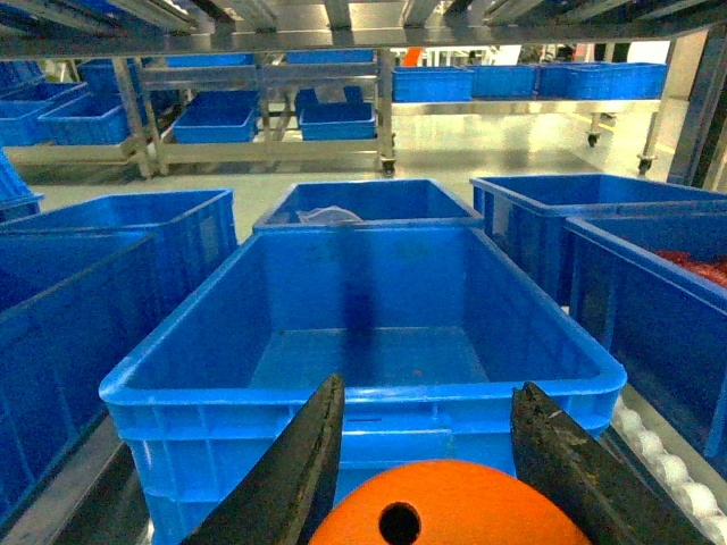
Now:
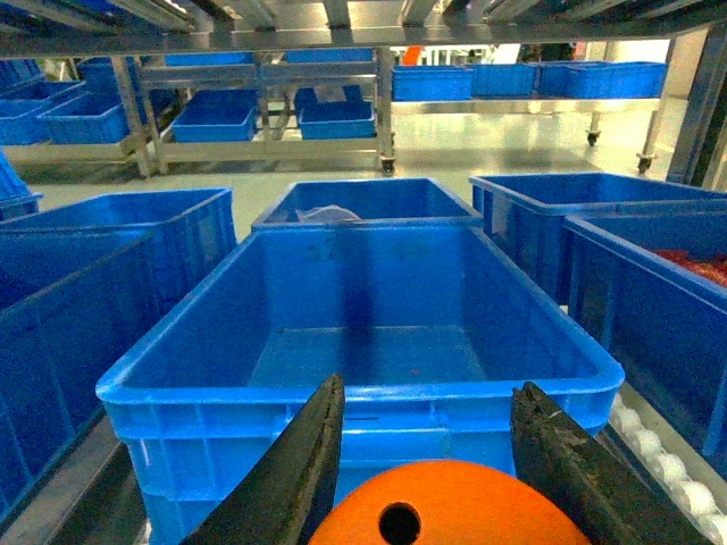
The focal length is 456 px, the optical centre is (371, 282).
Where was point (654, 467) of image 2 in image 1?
[656, 468]
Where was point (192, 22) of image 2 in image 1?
[193, 23]
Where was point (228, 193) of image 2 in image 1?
[229, 194]
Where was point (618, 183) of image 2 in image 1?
[619, 184]
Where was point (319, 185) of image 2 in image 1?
[320, 186]
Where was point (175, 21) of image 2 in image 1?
[176, 22]
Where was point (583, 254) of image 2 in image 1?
[584, 256]
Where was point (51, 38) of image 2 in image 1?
[52, 39]
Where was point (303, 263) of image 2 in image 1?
[305, 265]
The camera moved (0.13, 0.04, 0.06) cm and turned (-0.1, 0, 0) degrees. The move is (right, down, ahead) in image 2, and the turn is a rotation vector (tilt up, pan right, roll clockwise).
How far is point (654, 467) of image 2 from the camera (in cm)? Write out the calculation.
In image 1: (656, 468)
Lens distortion: small
Without the rotation = (656, 468) rotated by (0.1, 0, 0) degrees = (656, 467)
Parallax in x = 656 - 654 = 2 px, too small to triangulate
Depth by eye ≈ 45.5 cm
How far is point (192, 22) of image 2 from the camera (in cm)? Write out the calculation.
In image 1: (193, 23)
Lens distortion: small
Without the rotation = (193, 23) rotated by (0.1, 0, 0) degrees = (193, 22)
Parallax in x = 193 - 192 = 1 px, too small to triangulate
Depth by eye ≈ 90.0 cm
